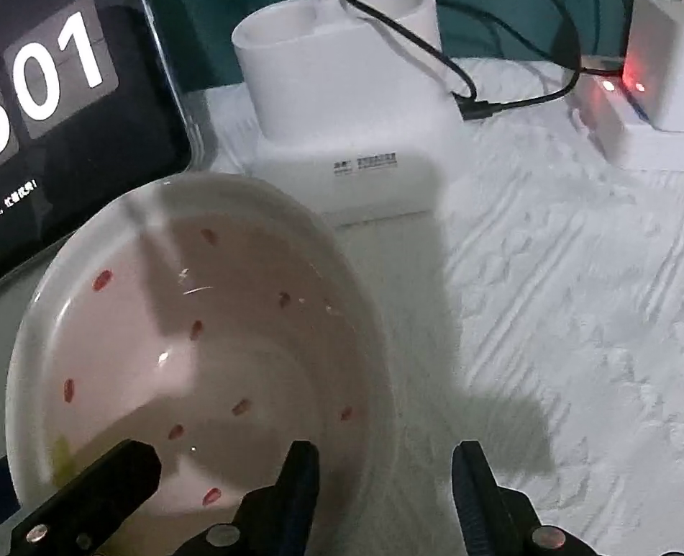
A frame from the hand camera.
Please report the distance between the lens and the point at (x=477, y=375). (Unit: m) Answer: 0.143
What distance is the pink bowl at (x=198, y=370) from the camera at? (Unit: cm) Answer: 14.8
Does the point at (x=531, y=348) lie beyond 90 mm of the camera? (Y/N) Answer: Y
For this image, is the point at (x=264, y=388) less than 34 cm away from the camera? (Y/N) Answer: Y
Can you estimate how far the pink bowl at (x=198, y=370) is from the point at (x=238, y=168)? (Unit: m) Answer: 0.119
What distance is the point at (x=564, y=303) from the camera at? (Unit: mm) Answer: 149
